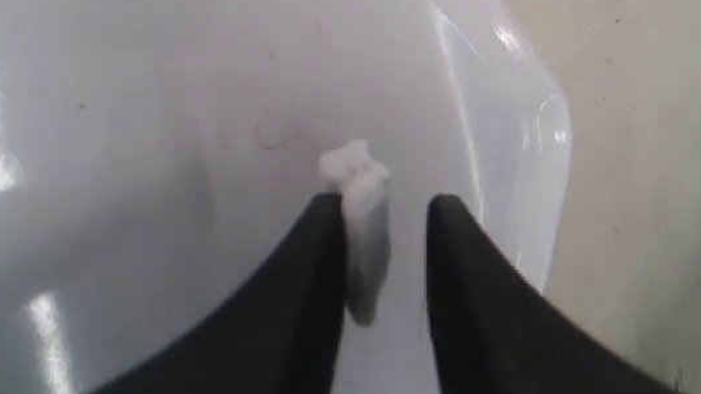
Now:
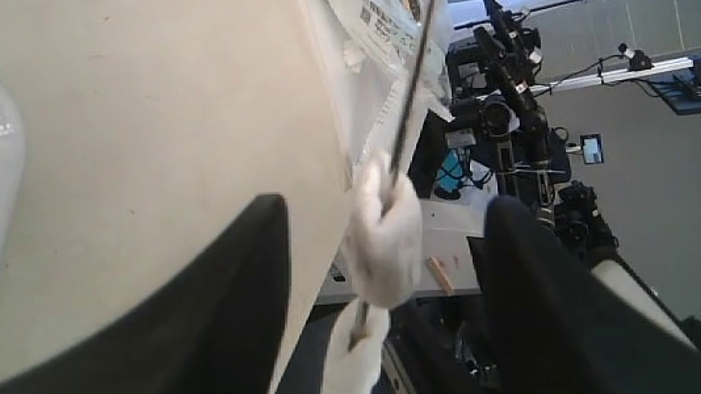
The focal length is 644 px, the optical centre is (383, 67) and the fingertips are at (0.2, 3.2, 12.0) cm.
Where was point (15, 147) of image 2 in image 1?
[564, 155]
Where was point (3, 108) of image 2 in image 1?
[563, 118]
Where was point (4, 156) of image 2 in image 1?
[557, 162]
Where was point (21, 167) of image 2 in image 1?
[566, 171]
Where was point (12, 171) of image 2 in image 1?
[560, 174]
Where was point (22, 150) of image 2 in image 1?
[569, 157]
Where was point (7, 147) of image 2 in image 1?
[559, 154]
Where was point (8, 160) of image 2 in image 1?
[559, 166]
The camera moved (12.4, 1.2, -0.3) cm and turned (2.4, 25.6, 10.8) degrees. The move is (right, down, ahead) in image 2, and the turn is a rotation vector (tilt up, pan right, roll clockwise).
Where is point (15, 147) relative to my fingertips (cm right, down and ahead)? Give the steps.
Match in image 1: (564, 155)
Lens distortion: small
Corrected for the turn = (564, 155) rotated by (-2.4, -25.6, -10.8) degrees = (288, 172)
Parallax in x = 288 − 15 = 273 px
Pixels from centre = 288 − 383 = -95 px
Depth = (focal length × move right − pixels from centre × move ahead) / parallax = (644 × 12.4 − (-95) × (-0.3)) / 273 = (7985.6 − 28.5) / 273 = 7957.1 / 273 = 29.1 cm
Right of the camera ≈ -16.4 cm
Down from the camera ≈ 3.6 cm
Offset = (right, down, depth) − fingertips = (-16.4, 3.6, 29.1) − (0.2, 3.2, 12.0) = (-16.6, 0.4, 17.1) cm
Is that point where the fingertips would close? no
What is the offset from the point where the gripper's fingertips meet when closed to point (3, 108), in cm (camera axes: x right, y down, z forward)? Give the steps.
Match in image 1: (563, 118)
Lens distortion: small
Corrected for the turn = (563, 118) rotated by (-2.4, -25.6, -10.8) degrees = (280, 137)
Parallax in x = 280 − 3 = 277 px
Pixels from centre = 280 − 383 = -103 px
Depth = (focal length × move right − pixels from centre × move ahead) / parallax = (644 × 12.4 − (-103) × (-0.3)) / 277 = (7985.6 − 30.9) / 277 = 7954.7 / 277 = 28.7 cm
Right of the camera ≈ -16.7 cm
Down from the camera ≈ 1.8 cm
Offset = (right, down, depth) − fingertips = (-16.7, 1.8, 28.7) − (0.2, 3.2, 12.0) = (-16.9, -1.4, 16.7) cm
Is that point where the fingertips would close? no
